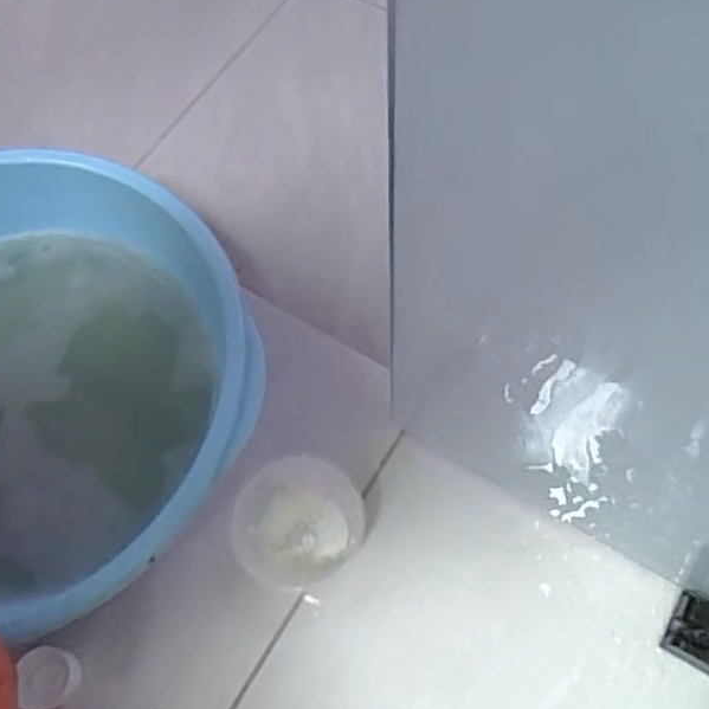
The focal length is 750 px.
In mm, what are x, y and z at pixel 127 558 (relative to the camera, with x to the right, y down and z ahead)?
(-116, 104, 386)

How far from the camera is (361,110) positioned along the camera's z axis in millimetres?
616

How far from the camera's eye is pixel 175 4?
0.692 meters

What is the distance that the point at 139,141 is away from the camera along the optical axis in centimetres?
62.9

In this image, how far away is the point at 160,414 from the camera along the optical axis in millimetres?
481

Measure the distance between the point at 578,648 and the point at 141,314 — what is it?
0.345 meters

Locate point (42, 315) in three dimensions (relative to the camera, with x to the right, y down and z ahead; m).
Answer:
(-0.210, -0.026, 0.509)

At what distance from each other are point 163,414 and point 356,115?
29.8 cm

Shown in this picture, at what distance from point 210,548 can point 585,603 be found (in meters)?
0.231

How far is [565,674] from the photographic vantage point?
437 mm

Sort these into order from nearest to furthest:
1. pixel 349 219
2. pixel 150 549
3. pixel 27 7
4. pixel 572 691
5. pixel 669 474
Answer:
pixel 150 549 → pixel 572 691 → pixel 669 474 → pixel 349 219 → pixel 27 7

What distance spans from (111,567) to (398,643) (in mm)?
175

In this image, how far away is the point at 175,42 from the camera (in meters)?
0.674

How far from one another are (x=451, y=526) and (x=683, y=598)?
0.142 meters

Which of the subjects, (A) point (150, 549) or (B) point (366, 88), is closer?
(A) point (150, 549)

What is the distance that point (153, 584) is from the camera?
46.8 centimetres

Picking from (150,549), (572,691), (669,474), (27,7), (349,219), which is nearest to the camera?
(150,549)

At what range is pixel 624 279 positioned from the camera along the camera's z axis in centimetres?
55.7

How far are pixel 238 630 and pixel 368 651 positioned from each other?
0.080m

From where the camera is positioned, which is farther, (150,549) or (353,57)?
(353,57)

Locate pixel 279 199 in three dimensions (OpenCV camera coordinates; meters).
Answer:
(-0.060, -0.125, 0.608)

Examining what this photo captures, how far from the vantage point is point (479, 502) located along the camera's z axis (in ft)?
1.577

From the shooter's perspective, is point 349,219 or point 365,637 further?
point 349,219
